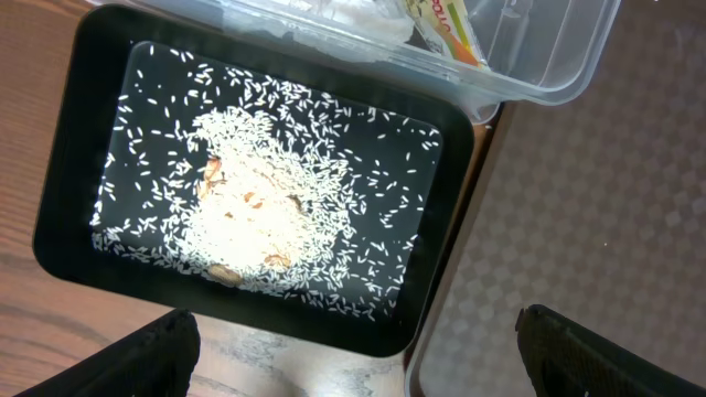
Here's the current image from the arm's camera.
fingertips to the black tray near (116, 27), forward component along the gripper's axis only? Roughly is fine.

About 20 cm

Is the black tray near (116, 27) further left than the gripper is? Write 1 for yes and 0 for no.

1

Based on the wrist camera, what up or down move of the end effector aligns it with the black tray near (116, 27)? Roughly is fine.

7 cm up

